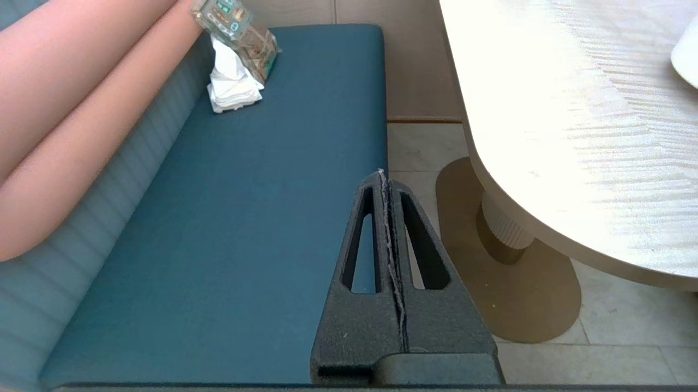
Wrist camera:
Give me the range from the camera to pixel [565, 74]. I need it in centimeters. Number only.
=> 45.5
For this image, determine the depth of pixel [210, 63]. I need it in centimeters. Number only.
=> 105.6
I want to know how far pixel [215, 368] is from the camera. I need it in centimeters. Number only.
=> 52.5
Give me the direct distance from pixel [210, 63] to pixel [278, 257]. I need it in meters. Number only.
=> 0.718
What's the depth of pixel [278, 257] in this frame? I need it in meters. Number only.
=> 0.644
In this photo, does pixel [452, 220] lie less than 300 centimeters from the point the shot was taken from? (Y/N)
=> Y
